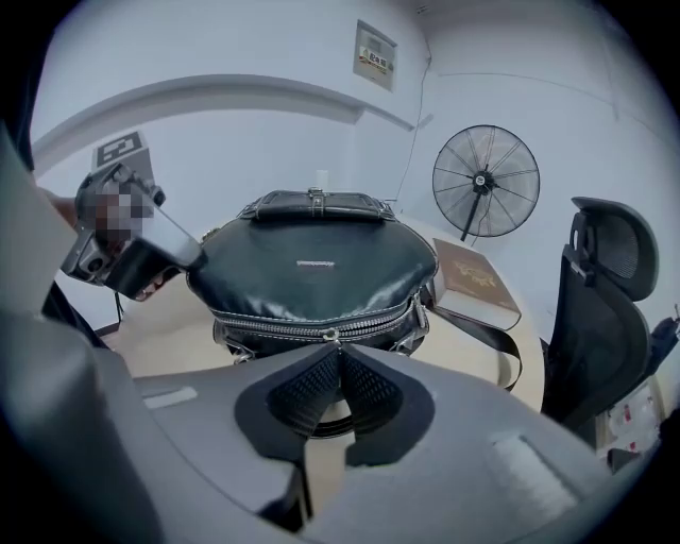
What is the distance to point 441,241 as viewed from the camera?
374 mm

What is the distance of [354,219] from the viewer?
23.3 centimetres

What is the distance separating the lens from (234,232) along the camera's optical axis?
0.176 m

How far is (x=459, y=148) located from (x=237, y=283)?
170.5cm

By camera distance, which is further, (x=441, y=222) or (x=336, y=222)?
(x=441, y=222)

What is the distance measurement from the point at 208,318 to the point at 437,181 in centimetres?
168.2

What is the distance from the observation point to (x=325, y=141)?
101.9cm

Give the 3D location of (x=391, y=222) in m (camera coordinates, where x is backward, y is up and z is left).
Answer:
(-0.230, 0.066, -0.077)

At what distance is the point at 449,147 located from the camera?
1029mm

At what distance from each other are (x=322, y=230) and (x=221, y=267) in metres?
0.130

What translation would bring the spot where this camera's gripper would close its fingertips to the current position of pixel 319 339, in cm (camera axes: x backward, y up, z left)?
(-0.4, 0.0, 0.8)

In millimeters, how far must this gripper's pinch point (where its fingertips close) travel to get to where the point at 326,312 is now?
21

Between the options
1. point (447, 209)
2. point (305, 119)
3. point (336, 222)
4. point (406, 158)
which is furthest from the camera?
point (406, 158)

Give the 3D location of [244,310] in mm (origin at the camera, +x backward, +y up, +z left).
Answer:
(-108, -33, 71)

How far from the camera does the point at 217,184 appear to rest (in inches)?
30.84

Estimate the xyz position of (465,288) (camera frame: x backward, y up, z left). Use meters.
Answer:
(-0.215, -0.035, -0.199)

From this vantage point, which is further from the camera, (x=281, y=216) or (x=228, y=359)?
(x=281, y=216)

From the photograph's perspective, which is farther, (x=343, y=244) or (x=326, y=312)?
(x=343, y=244)

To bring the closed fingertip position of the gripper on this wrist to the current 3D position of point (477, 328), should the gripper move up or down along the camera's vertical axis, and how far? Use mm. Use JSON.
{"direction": "down", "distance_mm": 46}

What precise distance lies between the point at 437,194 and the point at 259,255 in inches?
61.89

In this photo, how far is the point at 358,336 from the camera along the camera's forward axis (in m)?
0.115

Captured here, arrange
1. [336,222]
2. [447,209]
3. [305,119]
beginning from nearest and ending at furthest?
[336,222]
[305,119]
[447,209]

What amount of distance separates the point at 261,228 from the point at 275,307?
138mm

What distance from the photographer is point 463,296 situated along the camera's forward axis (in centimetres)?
20.8

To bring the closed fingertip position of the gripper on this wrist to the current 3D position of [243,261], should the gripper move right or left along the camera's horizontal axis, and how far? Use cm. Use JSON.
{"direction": "left", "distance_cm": 8.6}

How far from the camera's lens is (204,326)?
0.562 ft

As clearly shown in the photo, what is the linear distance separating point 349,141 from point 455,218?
1.069 metres
